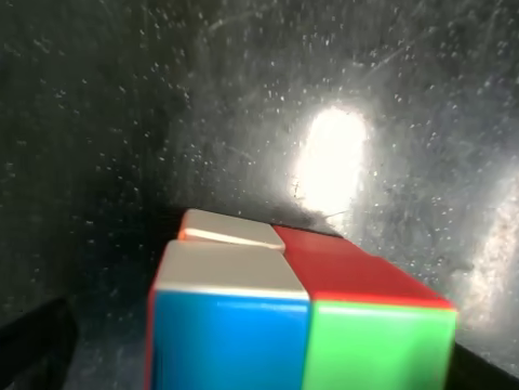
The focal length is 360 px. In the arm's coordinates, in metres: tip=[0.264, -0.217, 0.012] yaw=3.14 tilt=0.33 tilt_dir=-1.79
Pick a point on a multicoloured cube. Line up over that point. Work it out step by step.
Multicoloured cube: at (287, 312)
Spot straight below the gripper: (227, 291)
Error right in the picture ≈ 0.006 m
Error up in the picture ≈ 0.019 m (as if seen from straight overhead; perspective puts the point's pixel below the landing spot)
Picture right, in the arm's axes = (cos(yaw), sin(yaw)) = (cos(3.14), sin(3.14)) = (-1.000, 0.002)
Picture up, in the arm's axes = (-sin(yaw), cos(yaw)) = (-0.002, -1.000)
Move = error right × picture right + error up × picture up = 0.006 × (-1.000, 0.002) + 0.019 × (-0.002, -1.000) = (-0.006, -0.019) m
New position = tip + move = (0.264, -0.217) + (-0.006, -0.019) = (0.258, -0.236) m
Distance to move = √((-0.006)² + (-0.019)²) = 0.01992 m
Lined up to begin with (within 0.02 m)? 0.01992 < 0.02, so yes
